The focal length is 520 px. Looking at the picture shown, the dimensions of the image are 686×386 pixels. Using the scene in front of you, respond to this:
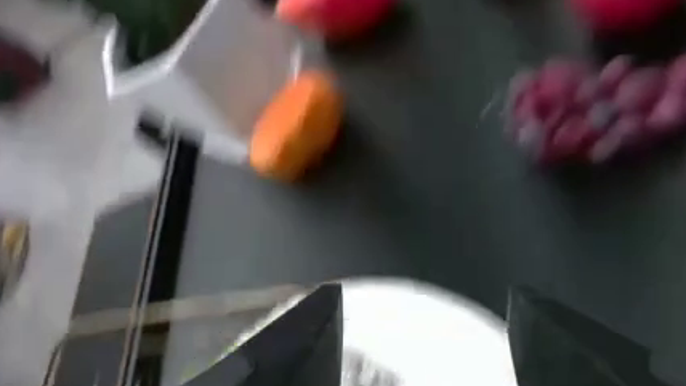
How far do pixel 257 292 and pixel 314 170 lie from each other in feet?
0.380

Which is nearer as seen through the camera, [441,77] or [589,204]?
[589,204]

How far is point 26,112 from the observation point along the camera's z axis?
324.5 centimetres

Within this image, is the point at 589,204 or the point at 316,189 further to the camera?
the point at 316,189

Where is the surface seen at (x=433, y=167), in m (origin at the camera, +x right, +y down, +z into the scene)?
(0.069, -0.019, 0.391)

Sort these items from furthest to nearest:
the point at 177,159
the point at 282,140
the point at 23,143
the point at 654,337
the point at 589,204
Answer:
the point at 23,143 > the point at 177,159 > the point at 282,140 > the point at 589,204 > the point at 654,337

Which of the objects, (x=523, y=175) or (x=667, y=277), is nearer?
(x=667, y=277)

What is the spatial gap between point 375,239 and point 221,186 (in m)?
0.205

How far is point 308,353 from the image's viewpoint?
0.074 m

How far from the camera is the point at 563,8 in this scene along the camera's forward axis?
386 millimetres

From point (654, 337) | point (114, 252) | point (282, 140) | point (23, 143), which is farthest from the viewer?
point (23, 143)

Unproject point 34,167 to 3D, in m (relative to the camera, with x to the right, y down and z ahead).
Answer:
(-1.623, -0.132, 2.854)

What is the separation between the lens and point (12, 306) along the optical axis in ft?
7.749

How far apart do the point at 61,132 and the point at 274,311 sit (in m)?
2.853

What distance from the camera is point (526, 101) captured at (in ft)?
1.003

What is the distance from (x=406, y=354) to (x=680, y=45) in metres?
0.266

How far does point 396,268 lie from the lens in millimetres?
368

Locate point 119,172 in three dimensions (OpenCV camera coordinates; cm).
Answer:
(-97.3, -8.8, 234.8)

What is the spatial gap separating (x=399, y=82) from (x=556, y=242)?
20.7 cm

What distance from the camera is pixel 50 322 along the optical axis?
84.34 inches

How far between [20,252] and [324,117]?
261.2cm

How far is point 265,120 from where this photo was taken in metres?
0.449

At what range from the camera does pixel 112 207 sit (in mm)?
2242
